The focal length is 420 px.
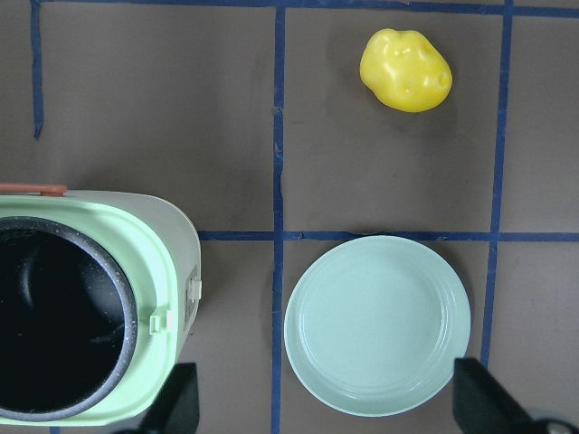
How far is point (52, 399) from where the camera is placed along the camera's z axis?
0.940 ft

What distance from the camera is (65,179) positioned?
1.425 feet

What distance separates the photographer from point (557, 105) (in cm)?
45.3

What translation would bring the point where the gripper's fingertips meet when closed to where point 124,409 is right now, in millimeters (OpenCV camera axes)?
(-124, 70, 118)

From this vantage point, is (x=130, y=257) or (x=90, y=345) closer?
(x=130, y=257)

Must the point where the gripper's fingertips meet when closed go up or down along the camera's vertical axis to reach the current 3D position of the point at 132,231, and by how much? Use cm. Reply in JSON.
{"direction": "up", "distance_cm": 4.9}

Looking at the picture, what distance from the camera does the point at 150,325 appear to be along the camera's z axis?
274 millimetres

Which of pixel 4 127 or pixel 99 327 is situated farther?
pixel 4 127

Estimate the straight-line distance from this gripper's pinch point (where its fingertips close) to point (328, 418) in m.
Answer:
0.369

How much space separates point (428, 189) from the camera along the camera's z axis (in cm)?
45.7

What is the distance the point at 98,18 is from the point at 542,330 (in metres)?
0.591

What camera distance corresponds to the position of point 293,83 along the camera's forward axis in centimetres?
43.5

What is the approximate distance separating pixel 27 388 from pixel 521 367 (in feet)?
1.632

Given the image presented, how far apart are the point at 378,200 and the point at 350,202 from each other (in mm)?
31

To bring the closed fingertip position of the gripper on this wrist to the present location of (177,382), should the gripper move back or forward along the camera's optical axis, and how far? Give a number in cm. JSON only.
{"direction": "back", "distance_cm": 3.0}

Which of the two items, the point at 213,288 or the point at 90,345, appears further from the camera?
the point at 213,288

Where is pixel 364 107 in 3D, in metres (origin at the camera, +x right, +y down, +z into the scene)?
(0.073, -0.113, 0.442)

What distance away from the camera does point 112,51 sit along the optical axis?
1.386ft

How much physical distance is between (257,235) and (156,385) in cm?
20.0

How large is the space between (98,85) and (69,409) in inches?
12.06

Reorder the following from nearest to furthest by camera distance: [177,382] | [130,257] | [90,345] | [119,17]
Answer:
[177,382]
[130,257]
[90,345]
[119,17]

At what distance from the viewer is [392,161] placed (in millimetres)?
451

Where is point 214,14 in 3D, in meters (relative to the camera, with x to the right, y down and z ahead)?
(-0.081, -0.203, 0.423)

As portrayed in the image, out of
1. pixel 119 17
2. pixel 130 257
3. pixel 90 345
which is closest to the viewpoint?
pixel 130 257

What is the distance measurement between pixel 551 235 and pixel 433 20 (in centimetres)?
27.1

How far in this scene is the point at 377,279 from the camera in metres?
0.458

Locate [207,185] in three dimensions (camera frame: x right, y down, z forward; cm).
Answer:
(-9.3, -3.0, 44.3)
